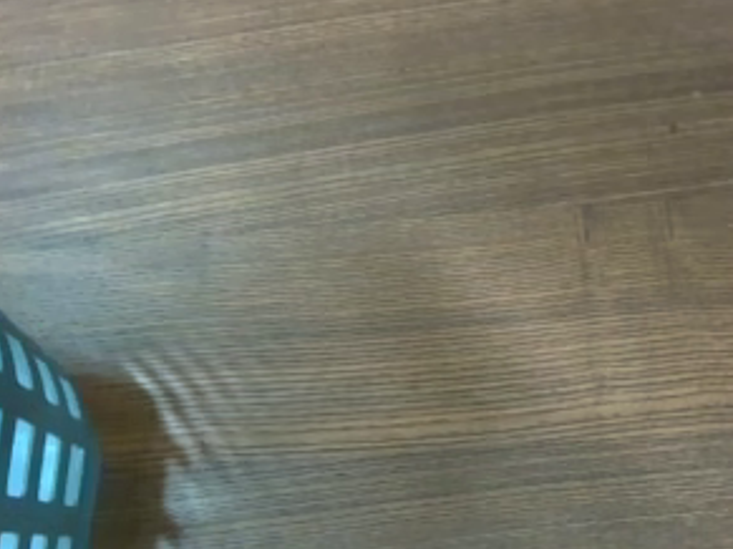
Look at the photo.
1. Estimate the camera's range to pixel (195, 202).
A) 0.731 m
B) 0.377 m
B) 0.377 m
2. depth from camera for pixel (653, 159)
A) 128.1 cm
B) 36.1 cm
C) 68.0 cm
B) 36.1 cm
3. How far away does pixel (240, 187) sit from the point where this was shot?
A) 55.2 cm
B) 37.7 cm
B) 37.7 cm
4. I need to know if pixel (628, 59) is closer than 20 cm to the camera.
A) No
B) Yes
A) No
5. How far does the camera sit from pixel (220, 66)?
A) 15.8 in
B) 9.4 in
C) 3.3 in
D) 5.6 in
A) 15.8 in
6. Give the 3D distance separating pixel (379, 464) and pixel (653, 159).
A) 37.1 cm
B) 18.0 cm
B) 18.0 cm
